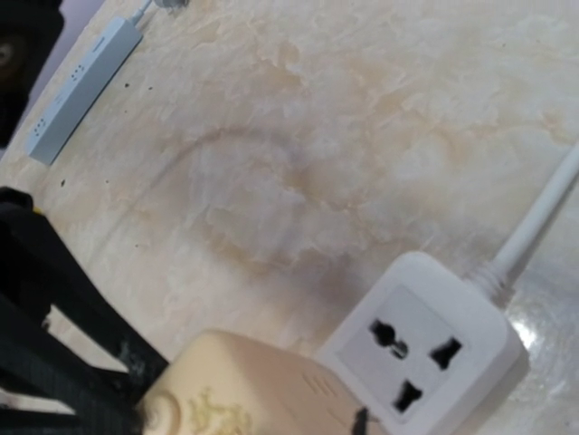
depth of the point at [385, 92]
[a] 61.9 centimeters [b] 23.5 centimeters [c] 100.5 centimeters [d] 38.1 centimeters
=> b
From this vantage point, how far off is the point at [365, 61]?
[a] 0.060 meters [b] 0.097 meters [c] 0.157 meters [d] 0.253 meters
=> d
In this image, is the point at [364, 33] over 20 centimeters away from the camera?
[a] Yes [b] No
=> a
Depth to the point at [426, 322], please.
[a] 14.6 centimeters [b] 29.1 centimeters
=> a
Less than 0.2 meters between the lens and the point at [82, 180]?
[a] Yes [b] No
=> b
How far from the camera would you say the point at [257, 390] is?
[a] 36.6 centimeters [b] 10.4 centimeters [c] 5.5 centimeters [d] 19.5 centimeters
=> b
